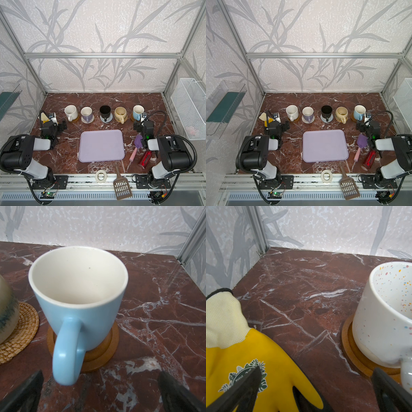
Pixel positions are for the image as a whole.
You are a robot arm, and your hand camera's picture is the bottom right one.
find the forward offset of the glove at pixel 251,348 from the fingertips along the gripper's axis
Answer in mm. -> approx. 50 millimetres
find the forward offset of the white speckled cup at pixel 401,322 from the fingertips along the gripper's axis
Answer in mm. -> approx. 11 millimetres
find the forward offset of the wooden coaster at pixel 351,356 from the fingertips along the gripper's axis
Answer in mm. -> approx. 54 millimetres
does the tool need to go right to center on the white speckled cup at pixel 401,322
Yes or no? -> yes
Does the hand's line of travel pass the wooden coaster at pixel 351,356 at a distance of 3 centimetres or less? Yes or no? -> no
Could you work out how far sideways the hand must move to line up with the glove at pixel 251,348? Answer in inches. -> 3 inches left
